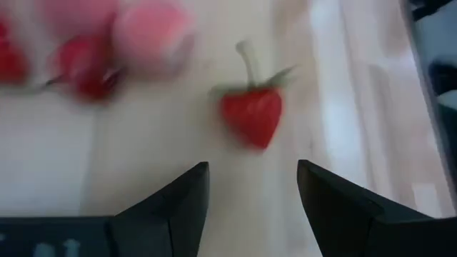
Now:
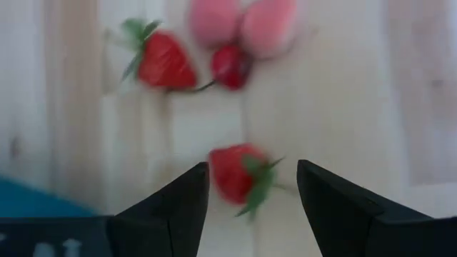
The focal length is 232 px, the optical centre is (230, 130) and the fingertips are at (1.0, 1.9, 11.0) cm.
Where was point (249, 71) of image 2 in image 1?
[117, 84]
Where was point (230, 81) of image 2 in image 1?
[83, 87]
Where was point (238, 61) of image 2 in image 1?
[101, 65]
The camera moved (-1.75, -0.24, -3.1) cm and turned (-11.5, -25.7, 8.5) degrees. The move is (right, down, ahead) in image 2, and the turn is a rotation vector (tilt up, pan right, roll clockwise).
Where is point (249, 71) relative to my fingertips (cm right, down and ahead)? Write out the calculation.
Match in image 1: (117, 84)
Lens distortion: small
With the camera's turn undone = (117, 84) rotated by (11.5, 25.7, -8.5) degrees = (218, 50)
Shift in x = 218 − 249 = -31 px
Pixels from centre = 218 − 230 = -12 px
Depth = (focal length × move right − pixels from centre × move ahead) / shift = (232 × (-1.75) − (-12) × (-3.1)) / (-31) = (-406 − 37.2) / (-31) = -443.2 / (-31) = 14.3 cm
Right of the camera = (x − centre x) × depth / focal length = (249 − 230) × 14.3 / 232 = 1.2 cm
Down from the camera = (y − centre y) × depth / focal length = (71 − 130) × 14.3 / 232 = -3.6 cm
Offset = (right, down, depth) − fingertips = (1.2, -3.6, 14.3) − (1.0, 1.9, 11.0) = (0.2, -5.5, 3.3) cm
Is that point where the fingertips would close? no
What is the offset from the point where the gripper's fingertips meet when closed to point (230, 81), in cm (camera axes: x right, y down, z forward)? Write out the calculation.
Match in image 1: (83, 87)
Lens distortion: small
With the camera's turn undone = (83, 87) rotated by (11.5, 25.7, -8.5) degrees = (192, 60)
Shift in x = 192 − 230 = -38 px
Pixels from centre = 192 − 230 = -38 px
Depth = (focal length × move right − pixels from centre × move ahead) / shift = (232 × (-1.75) − (-38) × (-3.1)) / (-38) = (-406 − 117.8) / (-38) = -523.8 / (-38) = 13.8 cm
Right of the camera = (x − centre x) × depth / focal length = (230 − 230) × 13.8 / 232 = 0.0 cm
Down from the camera = (y − centre y) × depth / focal length = (81 − 130) × 13.8 / 232 = -2.9 cm
Offset = (right, down, depth) − fingertips = (0.0, -2.9, 13.8) − (1.0, 1.9, 11.0) = (-1.0, -4.8, 2.8) cm
Is that point where the fingertips would close? no
